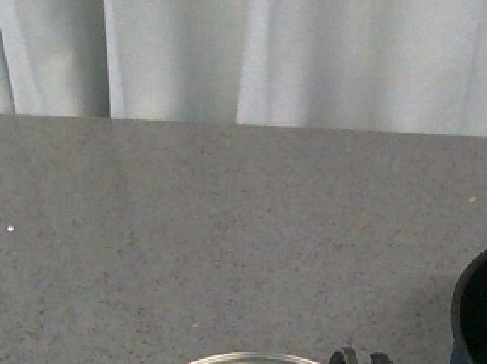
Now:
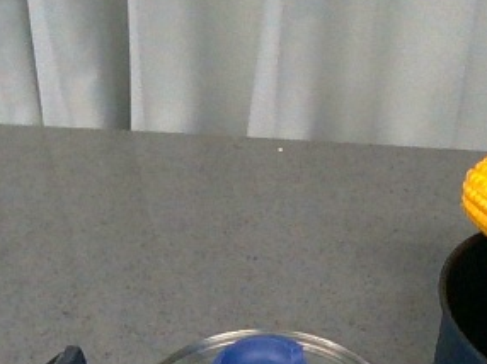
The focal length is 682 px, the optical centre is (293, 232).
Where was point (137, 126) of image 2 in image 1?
[116, 113]
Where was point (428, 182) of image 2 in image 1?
[433, 175]
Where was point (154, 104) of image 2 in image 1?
[134, 89]
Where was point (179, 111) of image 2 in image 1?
[162, 96]
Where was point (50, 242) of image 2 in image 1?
[16, 248]
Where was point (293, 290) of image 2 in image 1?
[285, 302]
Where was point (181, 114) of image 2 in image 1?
[164, 99]
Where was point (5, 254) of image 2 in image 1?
out of view
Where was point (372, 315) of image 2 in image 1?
[373, 332]
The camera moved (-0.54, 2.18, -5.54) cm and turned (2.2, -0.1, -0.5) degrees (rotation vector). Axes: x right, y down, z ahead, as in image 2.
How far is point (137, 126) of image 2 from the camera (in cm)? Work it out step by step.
Same point in image 1: (116, 113)
Lens distortion: small
Without the rotation = (116, 113) rotated by (-2.2, 0.1, 0.5) degrees = (119, 138)
Shift in x = 119 - 137 = -18 px
Pixels from centre = 119 - 293 = -174 px
Depth = (focal length × move right - pixels from centre × move ahead) / shift = (682 × (-0.54) - (-174) × (-5.54)) / (-18) = (-368.28 - 963.96) / (-18) = -1332.24 / (-18) = 74.0 cm
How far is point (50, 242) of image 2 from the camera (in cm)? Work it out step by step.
Same point in image 1: (16, 248)
Lens distortion: small
Without the rotation = (16, 248) rotated by (-2.2, 0.1, 0.5) degrees = (17, 272)
Shift in x = 17 - 50 = -33 px
Pixels from centre = 17 - 293 = -276 px
Depth = (focal length × move right - pixels from centre × move ahead) / shift = (682 × (-0.54) - (-276) × (-5.54)) / (-33) = (-368.28 - 1529.04) / (-33) = -1897.32 / (-33) = 57.5 cm
